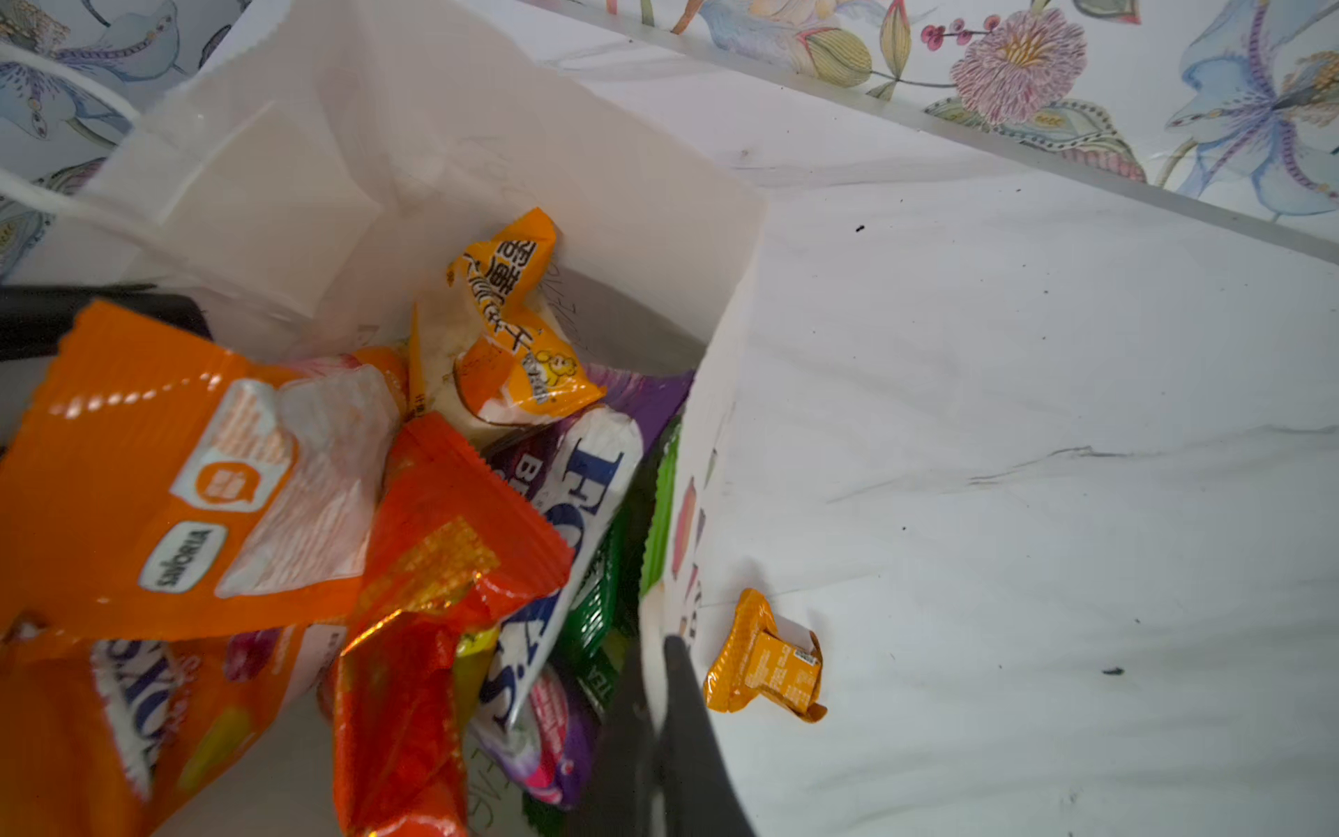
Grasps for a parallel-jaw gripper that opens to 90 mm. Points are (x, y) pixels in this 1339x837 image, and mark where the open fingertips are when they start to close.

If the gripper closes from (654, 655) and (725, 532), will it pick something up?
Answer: No

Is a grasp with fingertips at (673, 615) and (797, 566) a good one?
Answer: No

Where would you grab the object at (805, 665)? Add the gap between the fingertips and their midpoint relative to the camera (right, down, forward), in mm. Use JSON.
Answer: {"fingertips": [[695, 661], [825, 673]], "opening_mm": 84, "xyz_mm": [70, 164, 302]}

